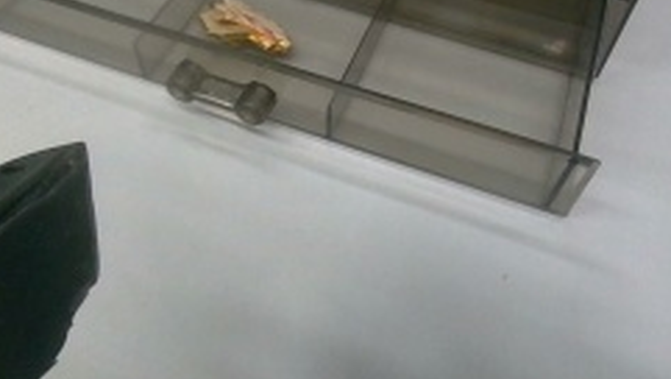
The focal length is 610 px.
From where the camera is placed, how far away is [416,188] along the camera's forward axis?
194mm

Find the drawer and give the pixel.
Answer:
(296, 51)

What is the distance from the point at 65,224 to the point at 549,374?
0.133 meters

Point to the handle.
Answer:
(218, 93)

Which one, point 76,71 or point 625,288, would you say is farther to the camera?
point 76,71

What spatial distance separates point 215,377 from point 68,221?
9.4cm

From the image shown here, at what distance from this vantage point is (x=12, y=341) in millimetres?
69

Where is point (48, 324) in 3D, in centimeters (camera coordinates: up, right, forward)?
(-1.7, -3.5, 7.6)

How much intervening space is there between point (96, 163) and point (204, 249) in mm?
49

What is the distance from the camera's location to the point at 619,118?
8.38 inches

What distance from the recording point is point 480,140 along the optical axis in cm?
17.2

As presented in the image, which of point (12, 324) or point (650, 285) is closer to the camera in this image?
point (12, 324)

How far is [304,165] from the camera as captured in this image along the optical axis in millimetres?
197

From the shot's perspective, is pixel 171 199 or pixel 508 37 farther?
pixel 508 37

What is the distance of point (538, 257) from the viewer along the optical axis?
0.183m

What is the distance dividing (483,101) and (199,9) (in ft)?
0.376

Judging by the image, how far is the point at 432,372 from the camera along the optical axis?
6.46 inches

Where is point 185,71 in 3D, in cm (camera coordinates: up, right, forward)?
(3.9, -4.9, 19.3)

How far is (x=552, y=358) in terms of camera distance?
0.548ft
